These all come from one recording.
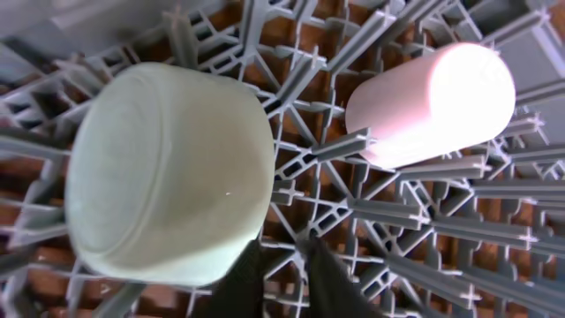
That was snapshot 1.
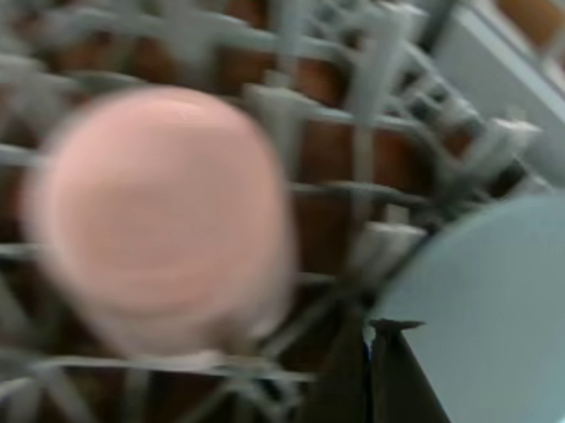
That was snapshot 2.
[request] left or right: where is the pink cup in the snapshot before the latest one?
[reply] right
